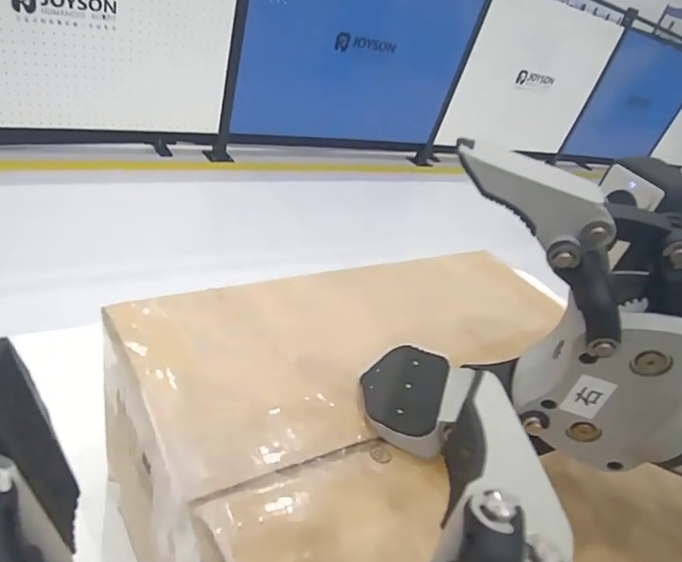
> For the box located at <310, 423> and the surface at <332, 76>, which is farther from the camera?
surface at <332, 76>
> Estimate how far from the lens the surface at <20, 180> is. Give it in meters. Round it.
1.8
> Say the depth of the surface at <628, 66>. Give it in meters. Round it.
4.1
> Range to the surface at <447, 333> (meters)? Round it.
0.3
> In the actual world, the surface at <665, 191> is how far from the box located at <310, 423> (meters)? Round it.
0.2
